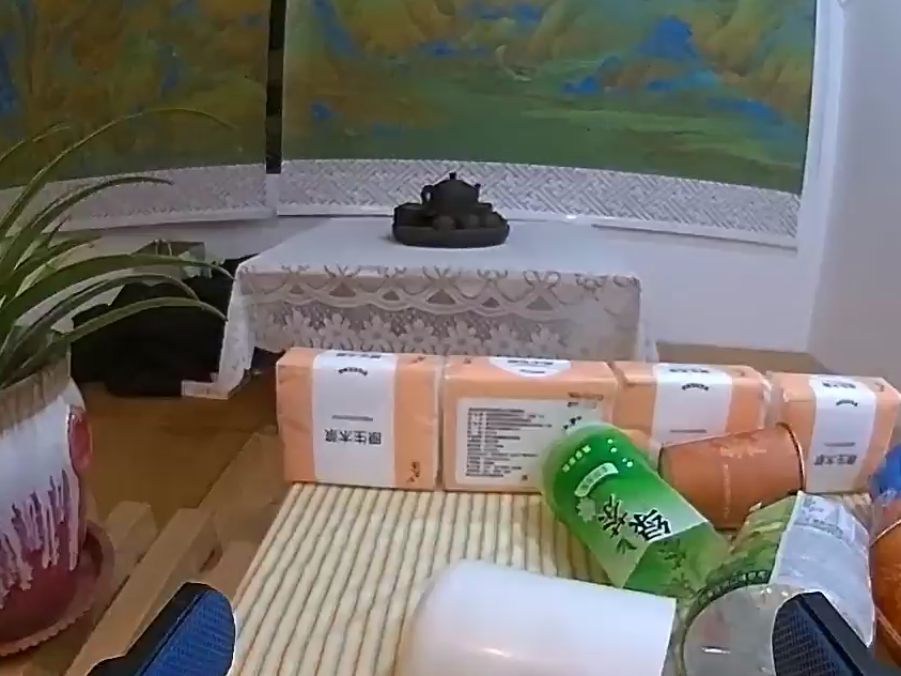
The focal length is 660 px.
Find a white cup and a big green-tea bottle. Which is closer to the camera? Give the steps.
White cup: pixel (533, 663), depth ≈ 21.9 cm
Big green-tea bottle: pixel (652, 542), depth ≈ 31.0 cm
Comparison: 21.9 < 31.0
Answer: white cup
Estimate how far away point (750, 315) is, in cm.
185.7
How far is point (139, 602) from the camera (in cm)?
33.9
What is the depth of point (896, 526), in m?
0.302
